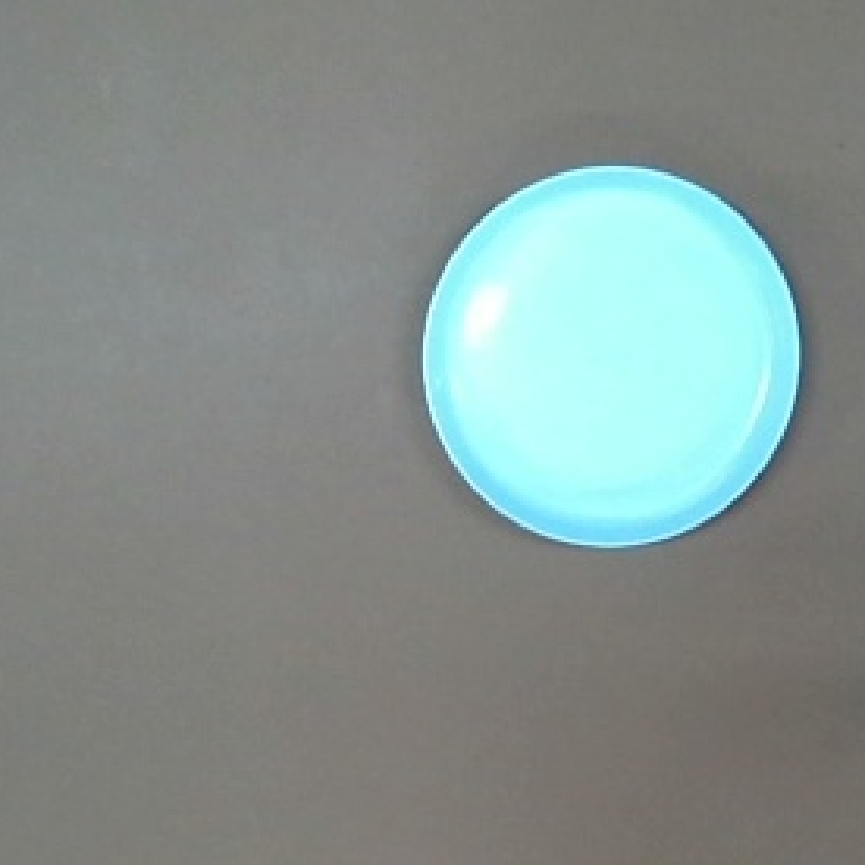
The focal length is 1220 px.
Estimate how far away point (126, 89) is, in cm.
61.0
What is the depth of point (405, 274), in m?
0.616
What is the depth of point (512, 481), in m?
0.620
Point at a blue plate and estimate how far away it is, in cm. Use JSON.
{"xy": [612, 318], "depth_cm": 60.6}
